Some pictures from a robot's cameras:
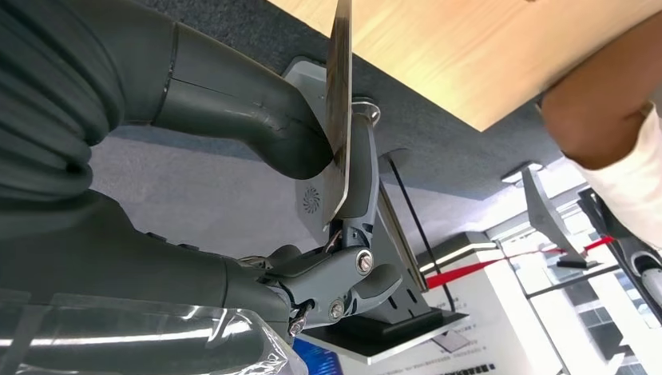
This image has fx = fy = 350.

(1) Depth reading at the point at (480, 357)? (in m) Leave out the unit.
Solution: 4.54
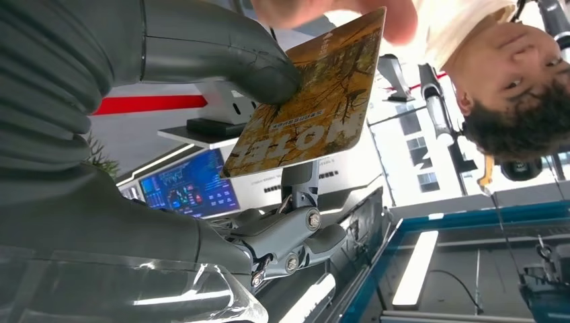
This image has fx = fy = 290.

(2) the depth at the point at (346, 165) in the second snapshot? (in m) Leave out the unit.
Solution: 5.24
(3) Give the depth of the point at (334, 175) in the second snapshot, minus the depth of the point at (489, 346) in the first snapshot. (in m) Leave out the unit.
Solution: 0.90
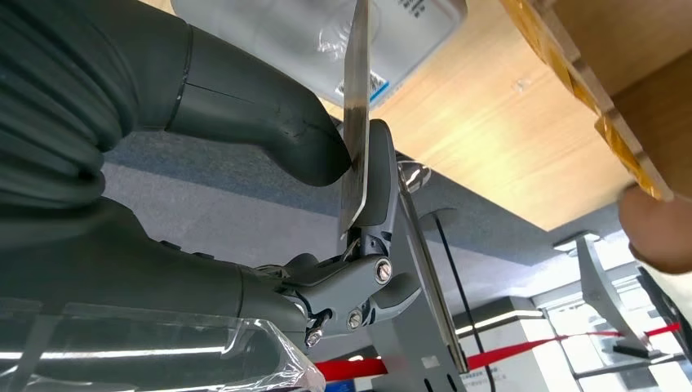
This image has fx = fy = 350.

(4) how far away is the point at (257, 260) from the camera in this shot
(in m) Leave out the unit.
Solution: 2.25
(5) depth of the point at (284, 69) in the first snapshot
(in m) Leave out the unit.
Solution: 1.29
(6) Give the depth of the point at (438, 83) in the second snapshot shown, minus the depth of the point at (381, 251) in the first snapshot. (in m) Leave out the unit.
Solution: 0.56
